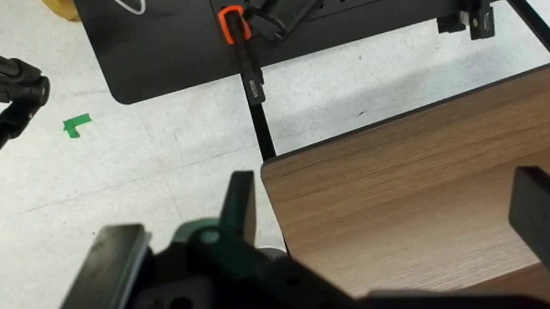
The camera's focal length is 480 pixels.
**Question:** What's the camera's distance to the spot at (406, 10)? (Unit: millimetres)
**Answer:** 544 millimetres

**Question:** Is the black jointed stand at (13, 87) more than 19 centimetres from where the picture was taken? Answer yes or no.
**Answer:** yes

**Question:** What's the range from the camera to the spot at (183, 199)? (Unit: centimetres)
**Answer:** 145.6 centimetres

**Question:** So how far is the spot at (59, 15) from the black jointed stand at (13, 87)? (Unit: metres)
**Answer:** 0.904 metres

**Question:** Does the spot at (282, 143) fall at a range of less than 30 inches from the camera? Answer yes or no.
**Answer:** no

